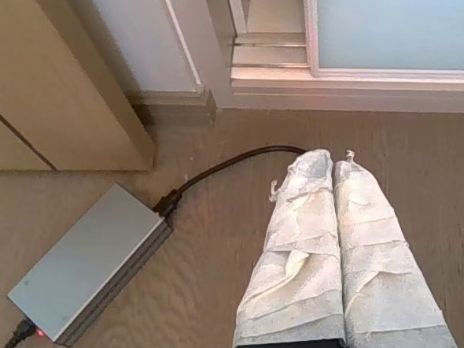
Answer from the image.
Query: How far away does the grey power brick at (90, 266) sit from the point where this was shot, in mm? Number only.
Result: 714
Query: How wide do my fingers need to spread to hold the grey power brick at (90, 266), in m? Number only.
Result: 0.114
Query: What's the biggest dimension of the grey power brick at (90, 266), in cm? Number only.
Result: 21.9
